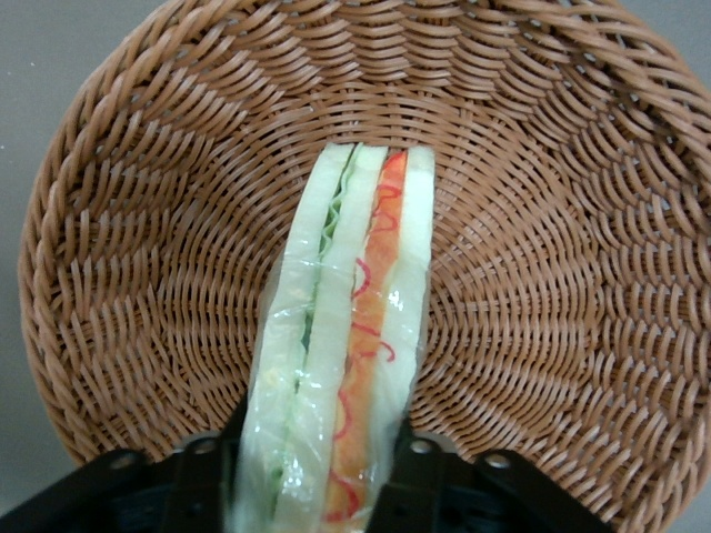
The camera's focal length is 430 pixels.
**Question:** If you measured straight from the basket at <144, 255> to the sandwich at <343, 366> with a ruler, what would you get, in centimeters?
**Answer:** That's roughly 13.0 cm.

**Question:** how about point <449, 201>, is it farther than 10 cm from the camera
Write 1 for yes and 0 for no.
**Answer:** 1

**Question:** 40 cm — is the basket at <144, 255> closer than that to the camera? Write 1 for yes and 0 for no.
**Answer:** 1

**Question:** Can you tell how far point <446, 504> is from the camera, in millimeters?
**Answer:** Around 103 mm.

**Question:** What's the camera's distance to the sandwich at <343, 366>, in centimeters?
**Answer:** 12.7 cm.

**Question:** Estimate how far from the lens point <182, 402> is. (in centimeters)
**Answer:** I'd estimate 22.6 cm.

